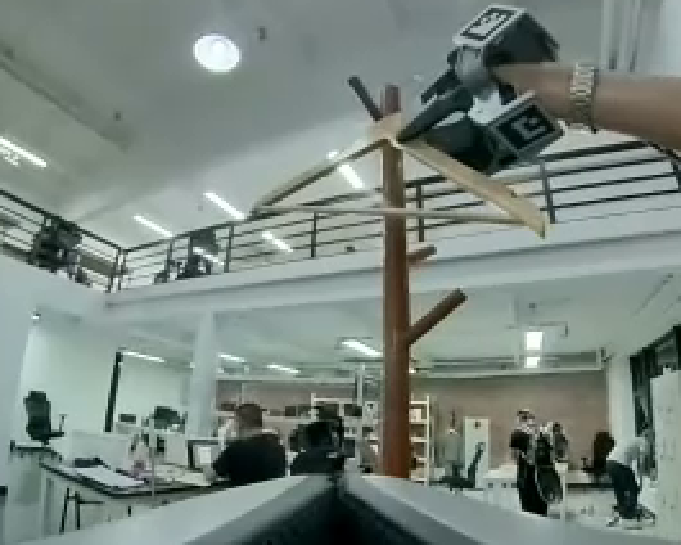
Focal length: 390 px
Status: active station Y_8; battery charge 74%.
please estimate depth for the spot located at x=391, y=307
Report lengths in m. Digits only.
0.48

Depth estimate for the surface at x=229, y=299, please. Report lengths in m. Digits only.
4.79

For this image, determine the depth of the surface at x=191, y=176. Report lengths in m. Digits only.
7.31

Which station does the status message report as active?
Station Y_8

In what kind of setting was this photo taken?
An indoor workspace with an upper balcony

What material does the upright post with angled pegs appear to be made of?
Brown wood

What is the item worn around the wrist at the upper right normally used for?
It appears to be a wristwatch, which is normally used for telling the time.

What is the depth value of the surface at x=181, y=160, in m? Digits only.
6.95

